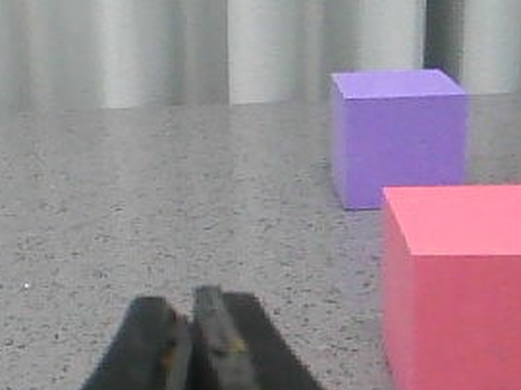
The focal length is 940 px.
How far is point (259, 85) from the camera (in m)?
0.71
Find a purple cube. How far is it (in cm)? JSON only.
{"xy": [400, 118], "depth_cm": 47.3}
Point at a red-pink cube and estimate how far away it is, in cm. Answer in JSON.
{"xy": [498, 277], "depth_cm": 28.0}
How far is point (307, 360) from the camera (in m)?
0.34
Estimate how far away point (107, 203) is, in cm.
51.1
